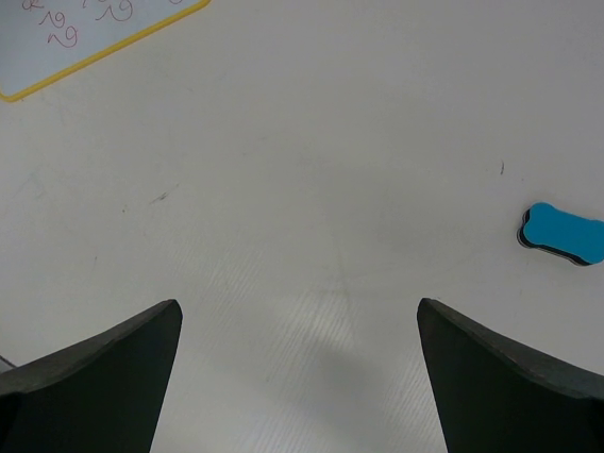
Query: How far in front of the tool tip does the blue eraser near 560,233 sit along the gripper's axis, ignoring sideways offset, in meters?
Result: about 0.175m
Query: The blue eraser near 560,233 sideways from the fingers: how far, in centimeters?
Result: 23.7cm right
